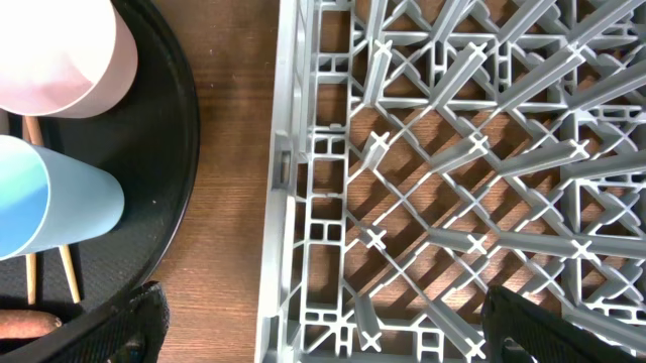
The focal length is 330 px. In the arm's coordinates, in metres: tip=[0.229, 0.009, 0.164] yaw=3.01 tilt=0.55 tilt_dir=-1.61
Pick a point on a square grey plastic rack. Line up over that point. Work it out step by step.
Square grey plastic rack: at (456, 187)
Where the gripper would land: (332, 249)
Offset right in the picture ≈ 0.095 m
Offset up in the picture ≈ 0.050 m
Picture right, in the arm's axes = (cos(yaw), sin(yaw)) = (cos(3.01), sin(3.01)) = (-0.991, 0.131)
Picture up, in the arm's axes = (-sin(yaw), cos(yaw)) = (-0.131, -0.991)
Move = offset right × picture right + offset up × picture up = 0.095 × (-0.991, 0.131) + 0.050 × (-0.131, -0.991) = (-0.101, -0.037) m
New position = tip + move = (0.229, 0.009) + (-0.101, -0.037) = (0.128, -0.028) m
Distance to move = √((-0.101)² + (-0.037)²) = 0.108 m
Lined up already (within 0.02 m)? 0.108 ≥ 0.02, so no
